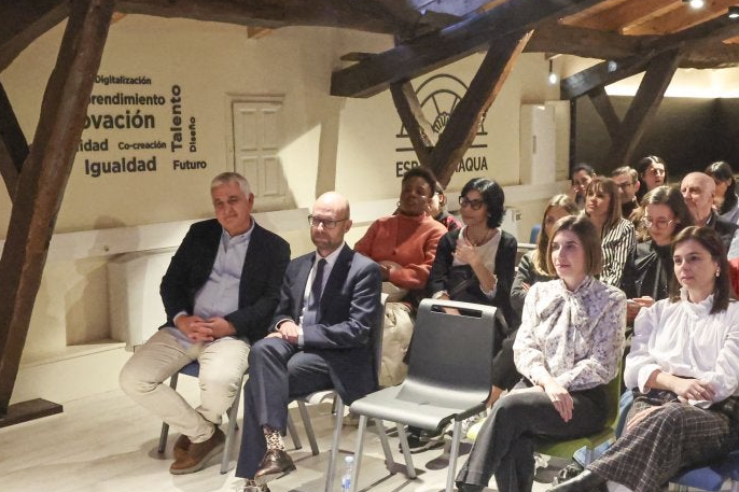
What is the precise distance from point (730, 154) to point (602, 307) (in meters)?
10.6

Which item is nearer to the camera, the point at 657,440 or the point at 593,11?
the point at 657,440

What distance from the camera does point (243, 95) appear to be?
735 centimetres

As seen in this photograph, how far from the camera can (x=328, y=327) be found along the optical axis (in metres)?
4.45

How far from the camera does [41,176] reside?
522 centimetres

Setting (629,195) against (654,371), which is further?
(629,195)

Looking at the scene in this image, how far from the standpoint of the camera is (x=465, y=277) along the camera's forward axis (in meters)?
5.14

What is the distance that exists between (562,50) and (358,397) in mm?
5804

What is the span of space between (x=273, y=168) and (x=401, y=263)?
7.92ft

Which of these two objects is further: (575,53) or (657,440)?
(575,53)

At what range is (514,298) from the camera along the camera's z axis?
474 centimetres

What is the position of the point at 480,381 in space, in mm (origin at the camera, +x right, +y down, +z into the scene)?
(447, 544, 4195)

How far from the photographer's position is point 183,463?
15.6 feet

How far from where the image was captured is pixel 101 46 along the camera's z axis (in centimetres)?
507

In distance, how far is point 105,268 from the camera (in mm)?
6580

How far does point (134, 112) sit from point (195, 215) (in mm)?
833

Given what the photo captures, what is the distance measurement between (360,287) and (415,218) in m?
1.15

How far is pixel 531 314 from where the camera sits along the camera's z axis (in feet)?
12.8

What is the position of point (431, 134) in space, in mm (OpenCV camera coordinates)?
(521, -937, 8828)

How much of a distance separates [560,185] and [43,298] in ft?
21.0

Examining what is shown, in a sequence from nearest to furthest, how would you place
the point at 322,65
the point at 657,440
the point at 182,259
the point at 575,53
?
the point at 657,440 < the point at 182,259 < the point at 322,65 < the point at 575,53

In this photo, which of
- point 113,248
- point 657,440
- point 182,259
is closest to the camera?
point 657,440

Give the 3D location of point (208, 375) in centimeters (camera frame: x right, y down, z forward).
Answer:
(-71, 57, 468)
